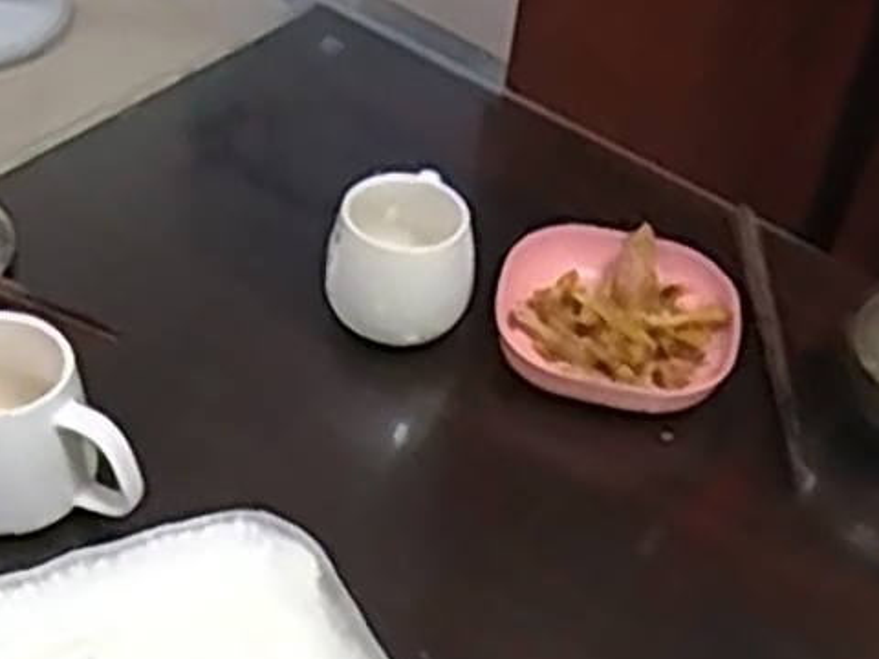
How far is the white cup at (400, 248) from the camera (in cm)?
84.4
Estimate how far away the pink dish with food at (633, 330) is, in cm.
86.2
